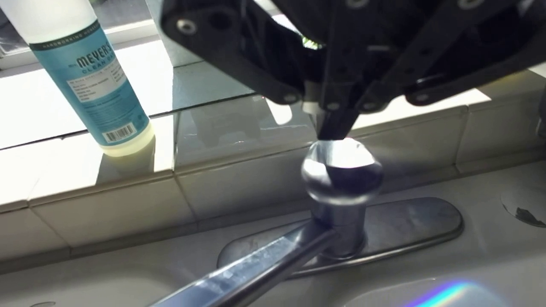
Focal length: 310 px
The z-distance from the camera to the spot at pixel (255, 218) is 12.5 inches.
